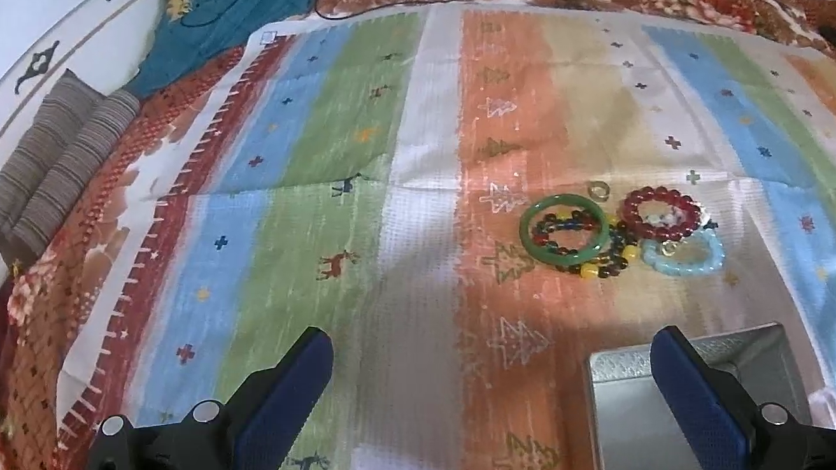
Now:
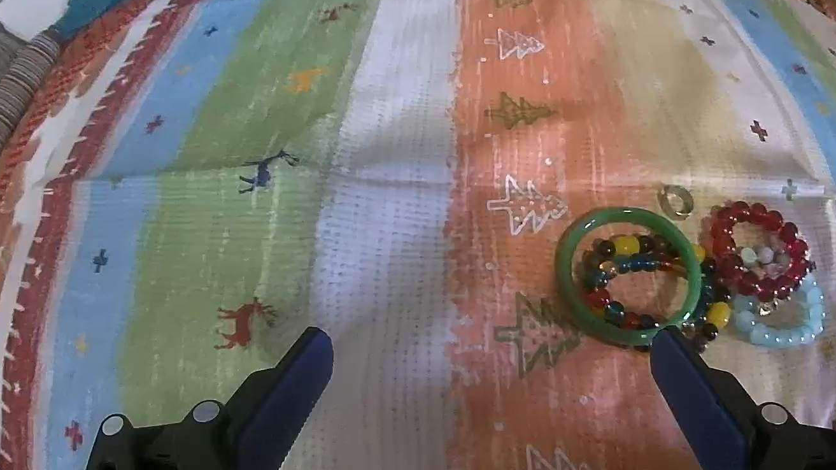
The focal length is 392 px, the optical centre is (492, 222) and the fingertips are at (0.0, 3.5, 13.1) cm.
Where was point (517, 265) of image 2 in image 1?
[495, 228]
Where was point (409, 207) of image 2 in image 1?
[433, 201]
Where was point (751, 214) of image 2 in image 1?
[655, 194]
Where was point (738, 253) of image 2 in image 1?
[644, 218]
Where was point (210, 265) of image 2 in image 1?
[313, 236]
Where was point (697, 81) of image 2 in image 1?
[624, 115]
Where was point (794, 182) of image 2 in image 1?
[698, 172]
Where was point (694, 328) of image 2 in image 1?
[610, 261]
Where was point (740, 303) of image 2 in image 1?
[645, 246]
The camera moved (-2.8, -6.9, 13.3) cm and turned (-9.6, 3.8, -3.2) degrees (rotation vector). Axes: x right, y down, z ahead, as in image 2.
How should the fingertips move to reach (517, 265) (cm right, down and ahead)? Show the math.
Same point in image 1: (495, 228)
Lens distortion: small
Corrected for the turn = (495, 228) rotated by (9.6, -3.8, 3.2) degrees = (470, 161)
Disparity in y = 161 - 265 = -104 px
Pixels from centre = 161 - 222 = -61 px
Depth = (focal length · move down - pixels from centre · move ahead) / disparity = (392 · (-6.9) - (-61) · 13.3) / (-104) = (-2704.8 - (-811.3)) / (-104) = -1893.5 / (-104) = 18.2 cm
Right of the camera = (x - centre x) · depth / focal length = (517 - 492) · 18.2 / 392 = 1.2 cm
Down from the camera = (y - centre y) · depth / focal length = (265 - 222) · 18.2 / 392 = 2.0 cm
Offset = (right, down, depth) - fingertips = (1.2, 2.0, 18.2) - (0.0, 3.5, 13.1) = (1.2, -1.5, 5.1) cm
Is that point where the fingertips would close? no
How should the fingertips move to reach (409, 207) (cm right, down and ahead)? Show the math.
Same point in image 1: (433, 201)
Lens distortion: small
Corrected for the turn = (433, 201) rotated by (9.6, -3.8, 3.2) degrees = (407, 129)
Disparity in y = 129 - 207 = -78 px
Pixels from centre = 129 - 222 = -93 px
Depth = (focal length · move down - pixels from centre · move ahead) / disparity = (392 · (-6.9) - (-93) · 13.3) / (-78) = (-2704.8 - (-1236.9)) / (-78) = -1467.9 / (-78) = 18.8 cm
Right of the camera = (x - centre x) · depth / focal length = (409 - 492) · 18.8 / 392 = -4.0 cm
Down from the camera = (y - centre y) · depth / focal length = (207 - 222) · 18.8 / 392 = -0.7 cm
Offset = (right, down, depth) - fingertips = (-4.0, -0.7, 18.8) - (0.0, 3.5, 13.1) = (-4.0, -4.2, 5.7) cm
Is that point where the fingertips would close? no
